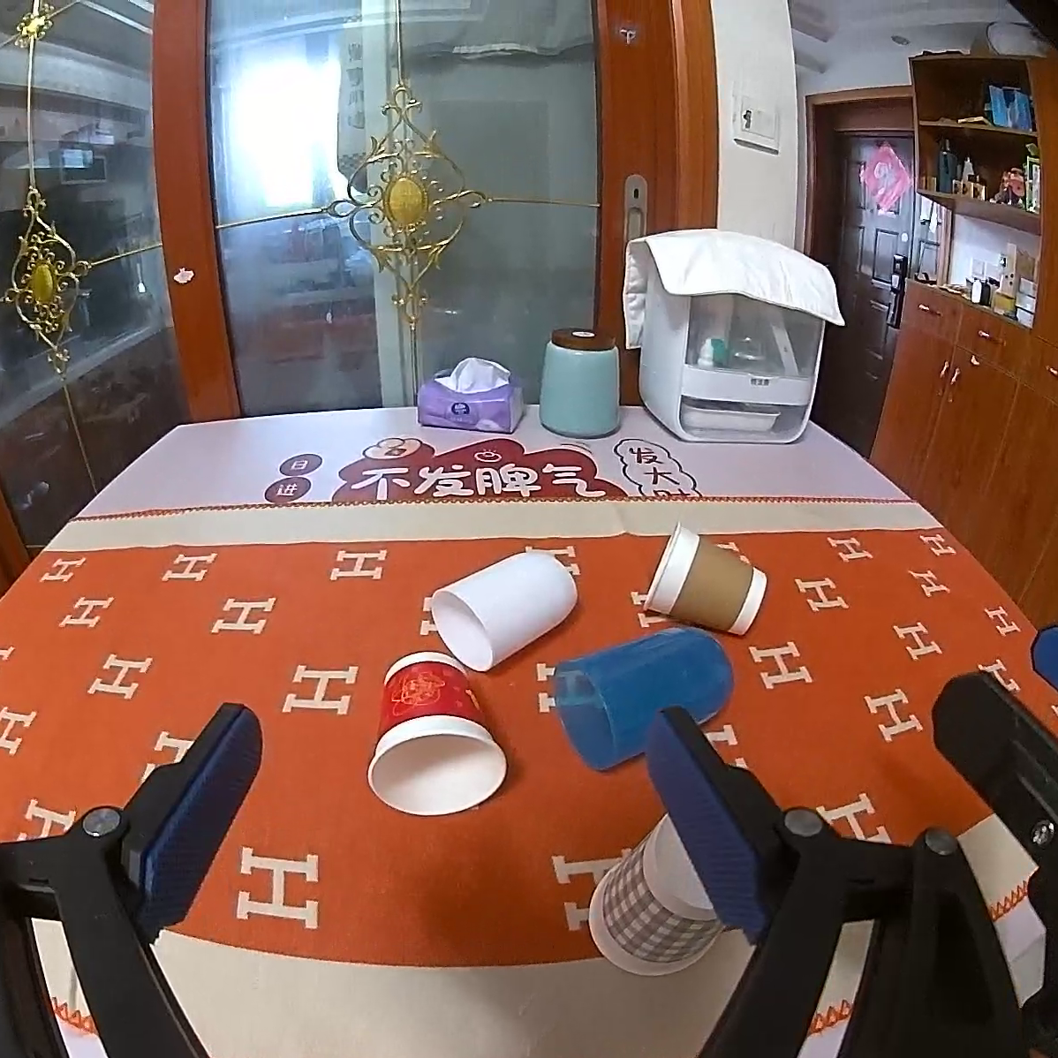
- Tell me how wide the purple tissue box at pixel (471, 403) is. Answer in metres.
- It's about 0.149 m across.
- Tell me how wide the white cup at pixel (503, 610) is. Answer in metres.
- It's about 0.062 m across.
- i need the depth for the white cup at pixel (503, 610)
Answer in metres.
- Around 0.365 m.
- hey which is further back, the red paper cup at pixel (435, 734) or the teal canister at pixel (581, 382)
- That would be the teal canister.
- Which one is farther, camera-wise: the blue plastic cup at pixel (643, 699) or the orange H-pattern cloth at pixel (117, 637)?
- Looks like the orange H-pattern cloth.
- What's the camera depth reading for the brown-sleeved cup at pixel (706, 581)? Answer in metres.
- The camera is 0.379 m from the brown-sleeved cup at pixel (706, 581).
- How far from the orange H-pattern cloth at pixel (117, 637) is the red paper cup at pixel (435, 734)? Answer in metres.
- That's roughly 0.327 m.
